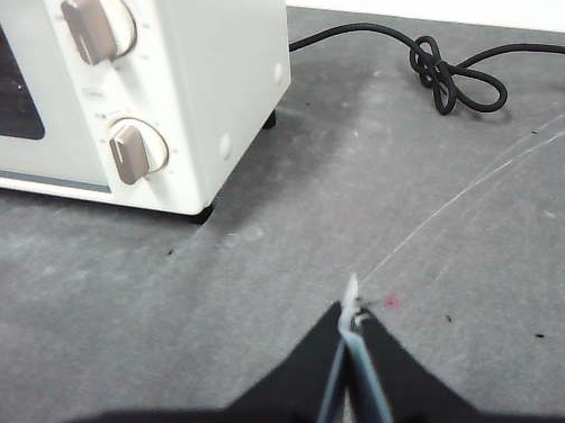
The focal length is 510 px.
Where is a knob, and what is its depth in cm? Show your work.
Pixel: (99, 20)
Endpoints: (72, 33), (128, 10)
Size in the image = √((128 - 72)² + (33 - 10)²) = 61 px
Physical size ≈ 2.9 cm
Distance = focal length · physical size / size in the image = 510 · 2.9 / 61 = 24.2 cm
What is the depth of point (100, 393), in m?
0.262
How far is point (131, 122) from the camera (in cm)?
29.2
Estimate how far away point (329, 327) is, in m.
0.110
